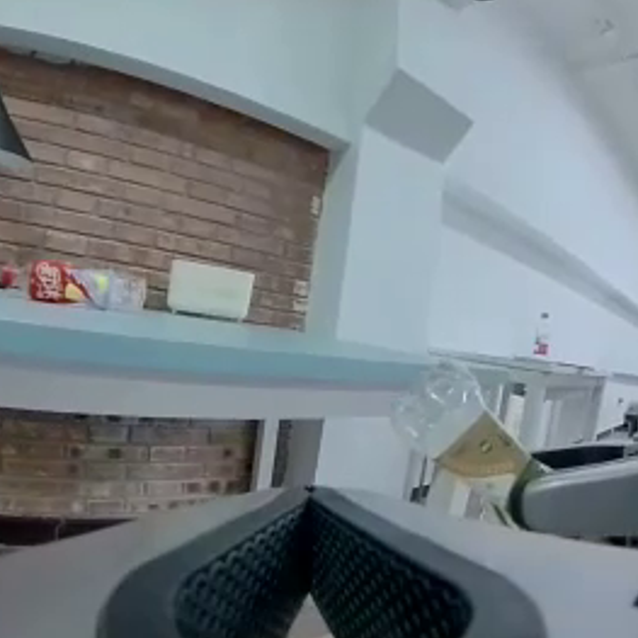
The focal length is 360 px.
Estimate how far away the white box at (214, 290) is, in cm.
87.3
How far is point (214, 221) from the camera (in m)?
1.083
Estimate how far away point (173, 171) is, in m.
1.009
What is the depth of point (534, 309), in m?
2.086
